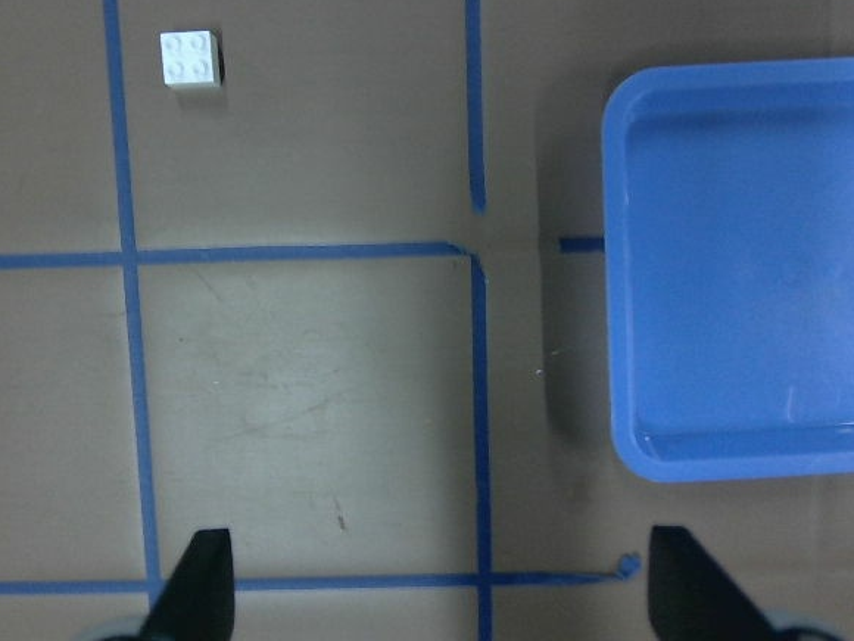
For the fingers to point right at the blue tray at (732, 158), the wrist-cam view says move up.
Taken left-right from the claw, the blue tray is located 190 millimetres to the right.
Along the tool axis, the blue tray sits beyond the tool tip by 254 millimetres.
